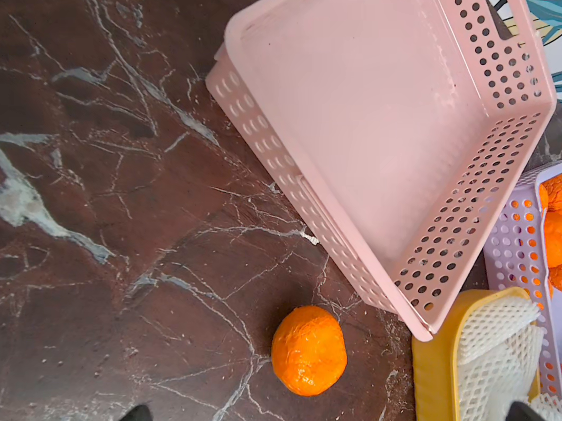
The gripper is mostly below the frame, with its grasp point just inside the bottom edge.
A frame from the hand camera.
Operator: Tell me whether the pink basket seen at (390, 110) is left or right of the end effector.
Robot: Right.
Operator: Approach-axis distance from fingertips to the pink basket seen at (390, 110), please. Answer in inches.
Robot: 12.6 inches.
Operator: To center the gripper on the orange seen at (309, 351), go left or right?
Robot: Left.
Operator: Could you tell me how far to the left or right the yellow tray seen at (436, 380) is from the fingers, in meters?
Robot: Right by 0.107 meters.
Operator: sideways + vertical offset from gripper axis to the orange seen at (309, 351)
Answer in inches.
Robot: Left by 0.5 inches, down by 4.6 inches.
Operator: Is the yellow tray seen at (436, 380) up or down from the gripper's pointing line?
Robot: Down.
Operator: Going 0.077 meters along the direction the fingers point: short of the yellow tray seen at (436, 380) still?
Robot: Yep.
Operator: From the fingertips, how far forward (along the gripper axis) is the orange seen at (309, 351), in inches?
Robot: 5.2 inches.
